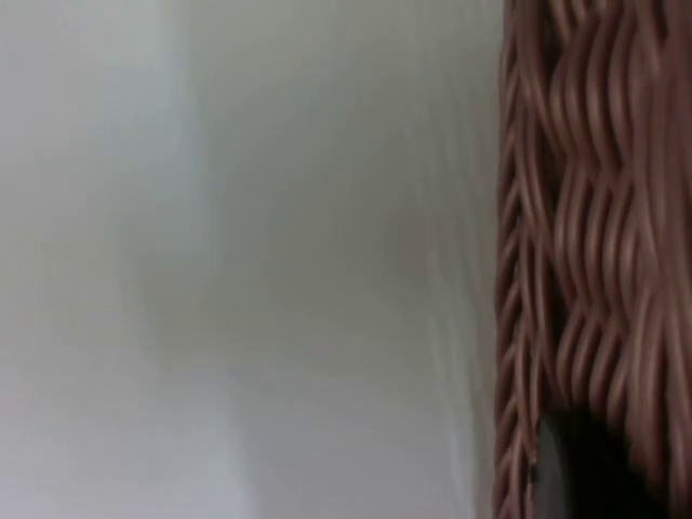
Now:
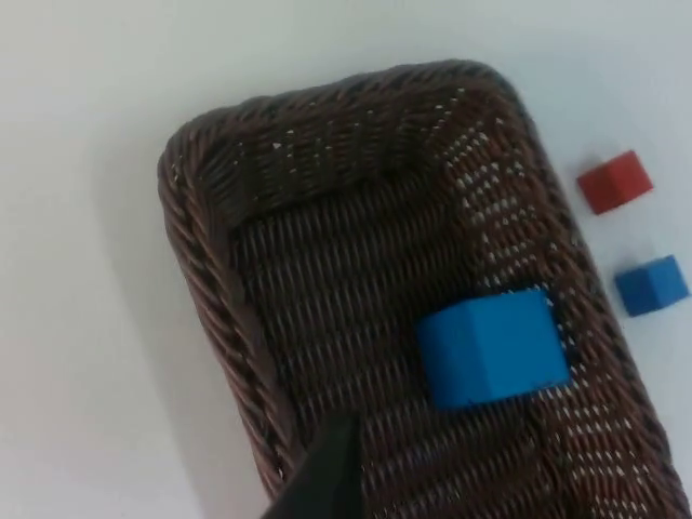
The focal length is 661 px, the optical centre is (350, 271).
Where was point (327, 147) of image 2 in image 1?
out of view
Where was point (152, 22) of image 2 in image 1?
out of view
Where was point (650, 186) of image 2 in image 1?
out of view
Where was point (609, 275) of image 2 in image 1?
out of view
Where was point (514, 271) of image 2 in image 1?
out of view
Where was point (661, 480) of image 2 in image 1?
out of view
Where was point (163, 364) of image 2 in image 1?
[280, 227]
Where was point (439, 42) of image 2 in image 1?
out of view
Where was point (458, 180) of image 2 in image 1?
out of view
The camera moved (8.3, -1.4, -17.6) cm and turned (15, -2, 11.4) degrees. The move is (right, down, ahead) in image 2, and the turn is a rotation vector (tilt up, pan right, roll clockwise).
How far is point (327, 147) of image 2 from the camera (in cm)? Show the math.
In image 1: out of view, so can't triangulate
Estimated depth ≈ 33.0 cm
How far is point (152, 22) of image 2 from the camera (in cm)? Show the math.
In image 1: out of view, so can't triangulate
Estimated depth ≈ 36.1 cm
